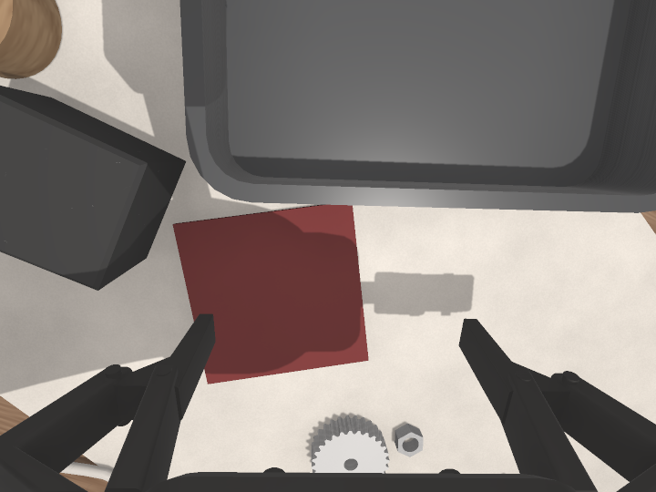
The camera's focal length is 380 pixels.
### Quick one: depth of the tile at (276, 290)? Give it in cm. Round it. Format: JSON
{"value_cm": 17}

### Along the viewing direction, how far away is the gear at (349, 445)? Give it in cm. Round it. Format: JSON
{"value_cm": 18}

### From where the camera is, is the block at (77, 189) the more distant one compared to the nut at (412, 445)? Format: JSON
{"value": false}

